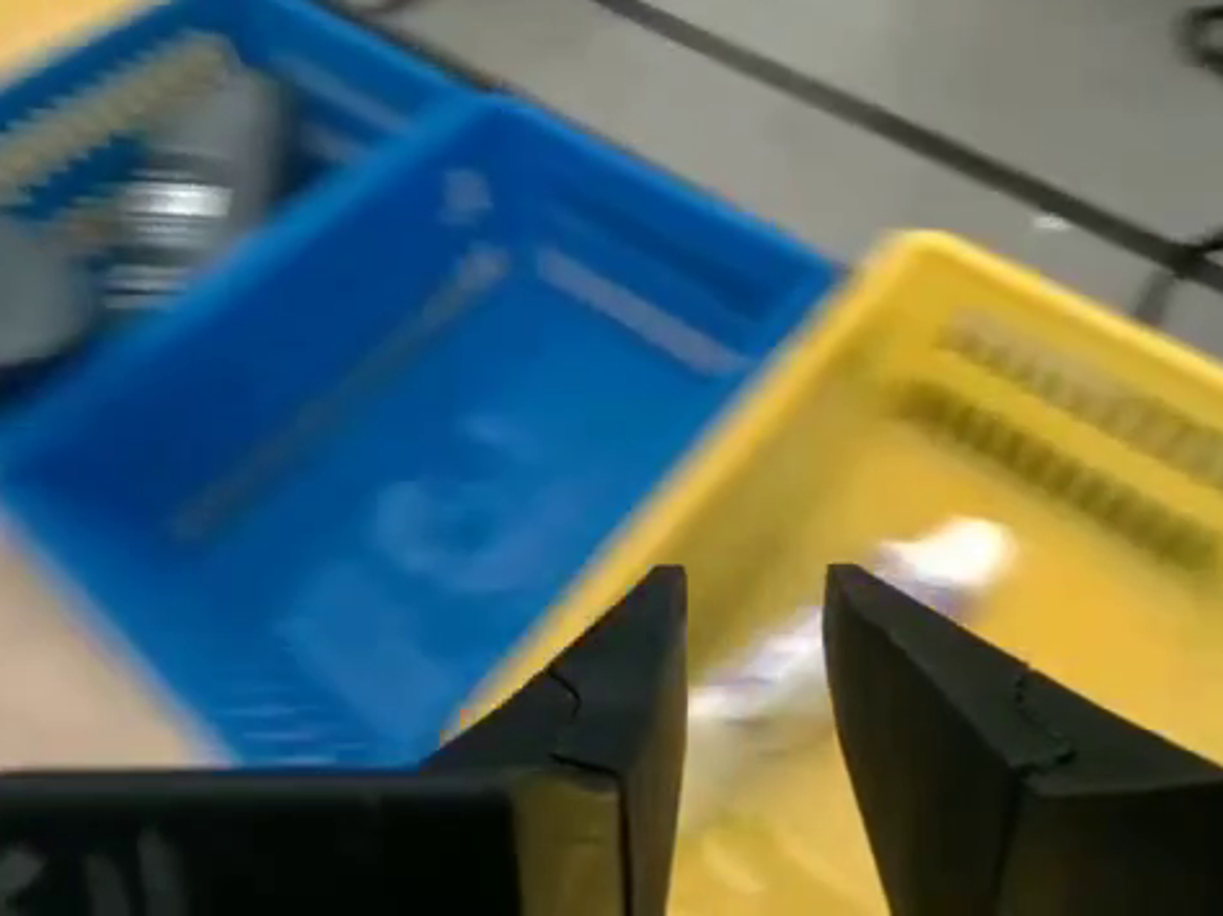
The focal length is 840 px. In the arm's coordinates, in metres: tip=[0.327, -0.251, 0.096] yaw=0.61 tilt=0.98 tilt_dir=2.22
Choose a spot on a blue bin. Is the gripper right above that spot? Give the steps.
Blue bin: at (324, 487)
Where the gripper would land: (742, 760)
Gap right in the picture ≈ -0.111 m
Gap up in the picture ≈ 0.075 m
Picture right, in the arm's axes = (cos(yaw), sin(yaw)) = (cos(0.61), sin(0.61)) = (0.820, 0.573)
Picture up, in the arm's axes = (-sin(yaw), cos(yaw)) = (-0.573, 0.820)
Move = gap right × picture right + gap up × picture up = -0.111 × (0.820, 0.573) + 0.075 × (-0.573, 0.820) = (-0.134, -0.002) m
Goal = tip + move = (0.327, -0.251) + (-0.134, -0.002) = (0.193, -0.253) m
Length of the move = √((-0.134)² + (-0.002)²) = 0.134 m
Lined up (within 0.02 m)? 0.134 ≥ 0.02, so no
